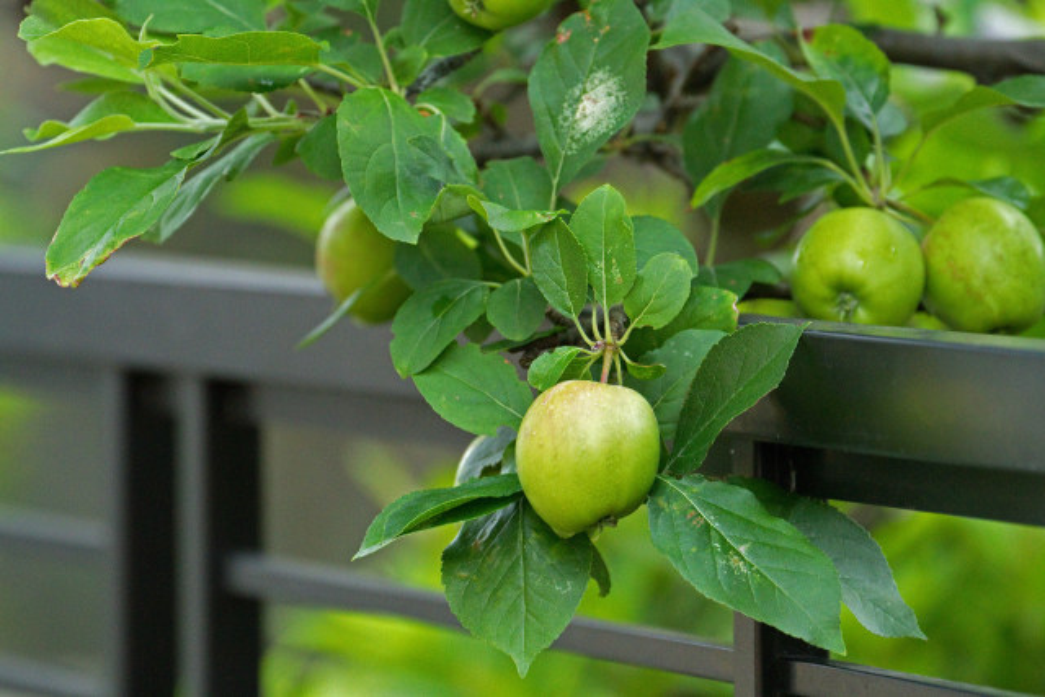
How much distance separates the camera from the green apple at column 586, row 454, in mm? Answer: 725
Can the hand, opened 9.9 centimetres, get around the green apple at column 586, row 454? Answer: yep
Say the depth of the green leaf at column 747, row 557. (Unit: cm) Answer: 72.1
